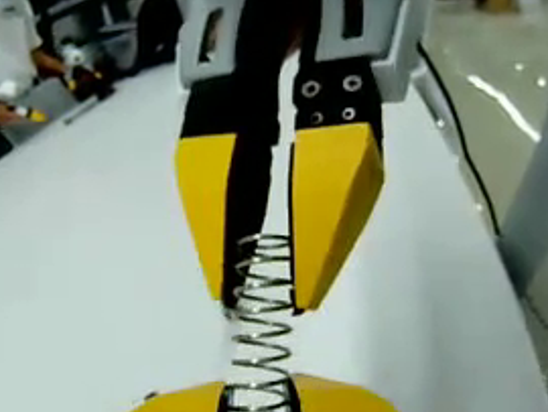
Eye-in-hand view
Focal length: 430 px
What's the spatial distance between the point at (13, 315) and the point at (78, 104) in cm? Round it.
Answer:
I'd say 129 centimeters.
How far from the camera would you say the point at (49, 25) is in cm? Round it.
Answer:
206 centimeters, roughly.
What's the camera's distance to the point at (169, 268) in cm? Round it.
Answer:
I'd say 42 centimeters.
ok so the point at (78, 104) and the point at (508, 376), which one is further away from the camera in this shot
Answer:
The point at (78, 104), I'd say.
Between the point at (49, 25) and the point at (169, 268), how far is it in cm? Round it.
Answer:
Best guess: 229 centimeters.
Check whether the distance from the camera to the point at (147, 110) exceeds 55 centimeters. (Y/N)
Answer:
Y
Give the 3D distance separating the point at (508, 376) and the point at (165, 108). In cm, please. Round it.
Answer:
I get 96 centimeters.
Can you tell how far the point at (165, 108) is from the camera in cm? Round it.
Answer:
It's roughly 102 centimeters from the lens.
